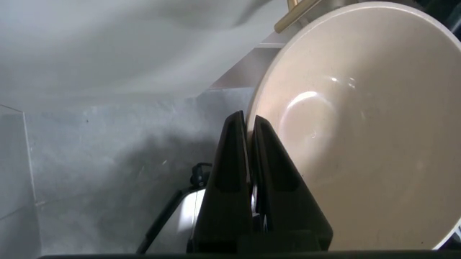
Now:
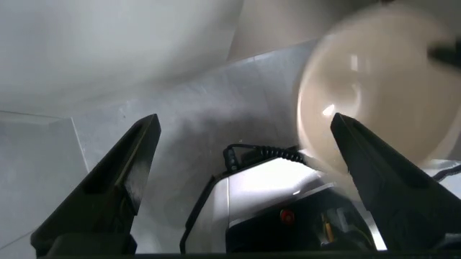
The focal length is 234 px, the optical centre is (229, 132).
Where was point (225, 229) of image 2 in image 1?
[187, 241]
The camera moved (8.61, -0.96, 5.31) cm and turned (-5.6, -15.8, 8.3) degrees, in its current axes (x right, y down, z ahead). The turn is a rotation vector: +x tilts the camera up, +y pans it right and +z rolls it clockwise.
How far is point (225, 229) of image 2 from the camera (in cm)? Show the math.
In image 1: (187, 241)
Lens distortion: small
Corrected for the turn = (187, 241) rotated by (5.6, 15.8, -8.3) degrees = (266, 214)
Disparity in x = 266 - 225 = 41 px
Pixels from centre = 266 - 229 = 37 px
Depth = (focal length * move right - pixels from centre * move ahead) / disparity = (234 * 8.61 - 37 * 5.31) / 41 = (2014.74 - 196.47) / 41 = 1818.27 / 41 = 44.3 cm
